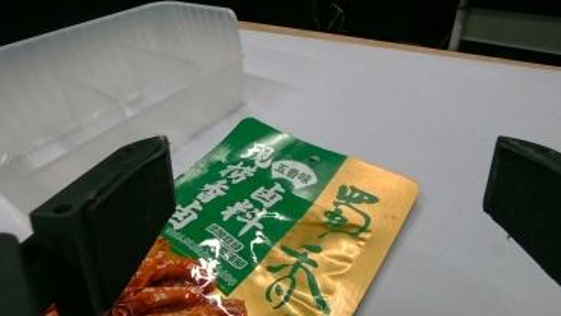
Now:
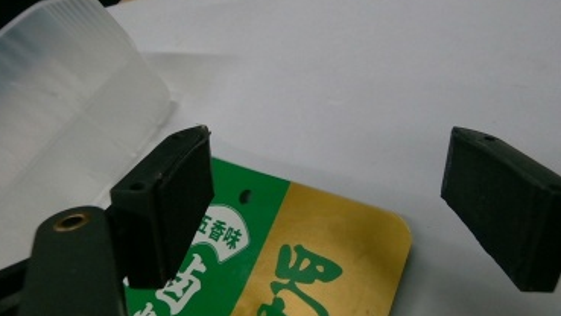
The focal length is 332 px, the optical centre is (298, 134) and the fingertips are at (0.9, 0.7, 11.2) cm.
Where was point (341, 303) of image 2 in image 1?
[378, 213]
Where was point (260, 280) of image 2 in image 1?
[326, 199]
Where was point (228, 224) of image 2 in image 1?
[301, 171]
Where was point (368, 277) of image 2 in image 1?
[394, 203]
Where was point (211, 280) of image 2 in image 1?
[290, 196]
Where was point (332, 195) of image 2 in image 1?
[374, 166]
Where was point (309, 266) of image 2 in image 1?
[358, 196]
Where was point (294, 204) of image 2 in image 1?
[349, 167]
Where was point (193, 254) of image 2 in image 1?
[274, 182]
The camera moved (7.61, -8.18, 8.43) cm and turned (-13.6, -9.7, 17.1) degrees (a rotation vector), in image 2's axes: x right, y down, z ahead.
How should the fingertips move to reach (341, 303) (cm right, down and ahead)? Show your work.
Same point in image 1: (378, 213)
Lens distortion: small
Without the rotation = (378, 213) rotated by (13.6, 9.7, -17.1) degrees = (447, 100)
Parallax in y = 100 − 303 = -203 px
Pixels from centre = 100 − 134 = -34 px
Depth = (focal length × move down − pixels from centre × move ahead) / parallax = (332 × (-8.18) − (-34) × 8.43) / (-203) = (-2715.76 − (-286.62)) / (-203) = -2429.14 / (-203) = 12.0 cm
Right of the camera = (x − centre x) × depth / focal length = (341 − 298) × 12.0 / 332 = 1.6 cm
Down from the camera = (y − centre y) × depth / focal length = (303 − 134) × 12.0 / 332 = 6.1 cm
From the fingertips = (right, down, depth) − fingertips = (1.6, 6.1, 12.0) − (0.9, 0.7, 11.2) = (0.7, 5.4, 0.8) cm
If I closed now, would that point be between the fingertips? no
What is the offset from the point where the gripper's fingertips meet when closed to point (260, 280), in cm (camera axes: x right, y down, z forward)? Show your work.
Same point in image 1: (326, 199)
Lens distortion: small
Without the rotation = (326, 199) rotated by (13.6, 9.7, -17.1) degrees = (389, 101)
Parallax in y = 101 − 280 = -179 px
Pixels from centre = 101 − 134 = -33 px
Depth = (focal length × move down − pixels from centre × move ahead) / parallax = (332 × (-8.18) − (-33) × 8.43) / (-179) = (-2715.76 − (-278.19)) / (-179) = -2437.57 / (-179) = 13.6 cm
Right of the camera = (x − centre x) × depth / focal length = (260 − 298) × 13.6 / 332 = -1.6 cm
Down from the camera = (y − centre y) × depth / focal length = (280 − 134) × 13.6 / 332 = 6.0 cm
From the fingertips = (right, down, depth) − fingertips = (-1.6, 6.0, 13.6) − (0.9, 0.7, 11.2) = (-2.5, 5.3, 2.4) cm
If I closed now, would that point be between the fingertips? no
